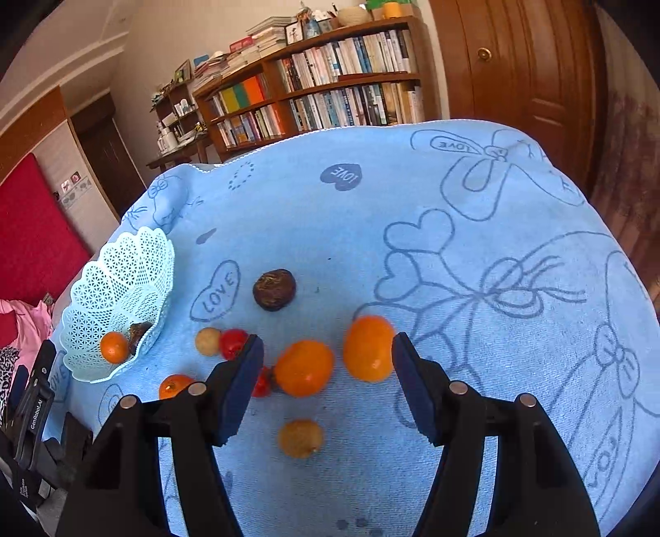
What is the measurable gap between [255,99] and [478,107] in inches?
52.02

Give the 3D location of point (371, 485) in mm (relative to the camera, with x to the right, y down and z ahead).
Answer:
(26, 128, 112)

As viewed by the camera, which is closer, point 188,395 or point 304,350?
point 188,395

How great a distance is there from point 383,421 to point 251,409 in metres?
0.10

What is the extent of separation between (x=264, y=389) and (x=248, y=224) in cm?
22.8

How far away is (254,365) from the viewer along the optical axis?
10.1 cm

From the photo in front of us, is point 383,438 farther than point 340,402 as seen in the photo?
No

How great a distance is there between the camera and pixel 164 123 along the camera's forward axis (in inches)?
78.13

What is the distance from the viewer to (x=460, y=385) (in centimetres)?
7.3

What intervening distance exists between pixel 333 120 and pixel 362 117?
0.569 feet

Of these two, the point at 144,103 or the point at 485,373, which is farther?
the point at 144,103

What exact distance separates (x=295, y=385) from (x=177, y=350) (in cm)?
14.6

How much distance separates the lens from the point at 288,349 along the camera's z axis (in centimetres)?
16.4

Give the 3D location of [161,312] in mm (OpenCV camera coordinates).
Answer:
(-159, 38, 203)

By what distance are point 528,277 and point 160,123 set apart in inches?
125.29

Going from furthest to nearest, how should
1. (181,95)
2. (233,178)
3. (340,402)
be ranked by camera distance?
(181,95), (233,178), (340,402)

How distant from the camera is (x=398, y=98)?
0.90 m

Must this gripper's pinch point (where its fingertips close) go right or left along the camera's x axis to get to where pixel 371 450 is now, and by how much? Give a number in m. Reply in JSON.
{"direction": "right", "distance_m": 0.026}

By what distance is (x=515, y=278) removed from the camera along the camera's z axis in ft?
0.58

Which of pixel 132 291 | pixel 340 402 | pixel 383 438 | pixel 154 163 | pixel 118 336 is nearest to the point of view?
pixel 383 438

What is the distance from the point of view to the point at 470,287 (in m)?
0.19

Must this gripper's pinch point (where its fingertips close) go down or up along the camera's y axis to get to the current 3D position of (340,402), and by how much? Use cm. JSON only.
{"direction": "down", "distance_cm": 5.1}

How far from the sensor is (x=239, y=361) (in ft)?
0.30

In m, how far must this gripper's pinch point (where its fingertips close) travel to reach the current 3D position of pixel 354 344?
0.03

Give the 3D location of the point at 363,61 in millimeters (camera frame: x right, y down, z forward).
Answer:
(162, -958, 850)

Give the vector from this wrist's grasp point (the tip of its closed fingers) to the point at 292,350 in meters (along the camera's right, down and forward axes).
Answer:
(-0.025, 0.015, 0.032)

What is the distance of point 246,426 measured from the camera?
155 mm
